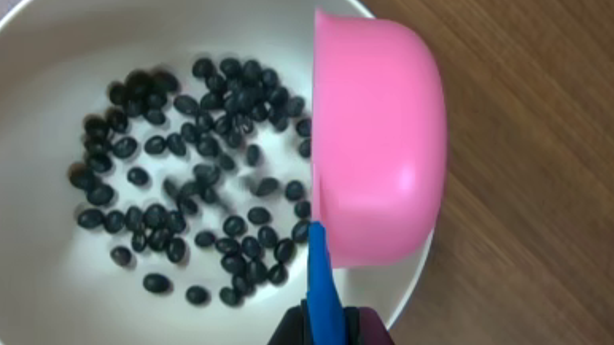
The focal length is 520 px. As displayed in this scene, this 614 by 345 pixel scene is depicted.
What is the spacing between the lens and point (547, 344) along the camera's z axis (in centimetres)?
31.1

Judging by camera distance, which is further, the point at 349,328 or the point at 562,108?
the point at 562,108

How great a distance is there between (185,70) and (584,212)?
0.254 metres

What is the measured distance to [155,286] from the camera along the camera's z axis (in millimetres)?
231

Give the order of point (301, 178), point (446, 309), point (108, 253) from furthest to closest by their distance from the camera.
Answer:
1. point (446, 309)
2. point (301, 178)
3. point (108, 253)

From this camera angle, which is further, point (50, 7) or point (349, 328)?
point (50, 7)

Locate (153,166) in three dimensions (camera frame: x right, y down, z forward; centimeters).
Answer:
(-7.0, -0.3, 23.9)

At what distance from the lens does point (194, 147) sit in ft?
0.790

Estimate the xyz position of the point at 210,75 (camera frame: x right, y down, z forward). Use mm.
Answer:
(-44, -45, 239)

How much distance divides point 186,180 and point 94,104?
52 millimetres

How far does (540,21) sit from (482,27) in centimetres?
4.0

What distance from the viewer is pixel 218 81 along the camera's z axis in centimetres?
23.9

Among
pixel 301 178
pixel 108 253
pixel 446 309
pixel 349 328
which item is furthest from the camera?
pixel 446 309

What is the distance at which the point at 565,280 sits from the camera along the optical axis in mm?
313

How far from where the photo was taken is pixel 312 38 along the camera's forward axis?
0.707 ft

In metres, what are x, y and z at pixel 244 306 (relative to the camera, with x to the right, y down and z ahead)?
(-0.028, 0.061, 0.240)

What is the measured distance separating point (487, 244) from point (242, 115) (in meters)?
0.167

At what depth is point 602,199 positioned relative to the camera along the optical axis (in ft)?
1.044

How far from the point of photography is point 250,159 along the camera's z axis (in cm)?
24.4

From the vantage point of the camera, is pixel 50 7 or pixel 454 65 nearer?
pixel 50 7

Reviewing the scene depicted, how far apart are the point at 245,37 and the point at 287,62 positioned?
0.071 ft

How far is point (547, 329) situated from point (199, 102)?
0.245 meters

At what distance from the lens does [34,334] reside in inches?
7.07
